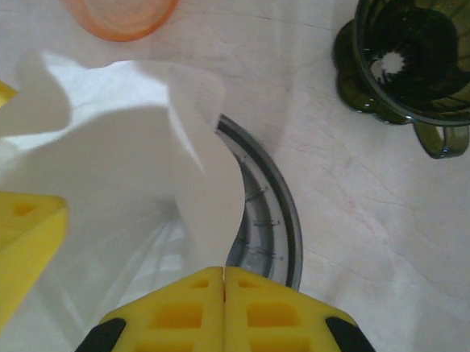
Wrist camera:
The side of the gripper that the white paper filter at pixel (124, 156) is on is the left.
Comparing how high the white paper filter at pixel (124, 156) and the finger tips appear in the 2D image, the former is higher.
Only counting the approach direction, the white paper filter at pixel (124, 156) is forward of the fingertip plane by 73 millimeters.
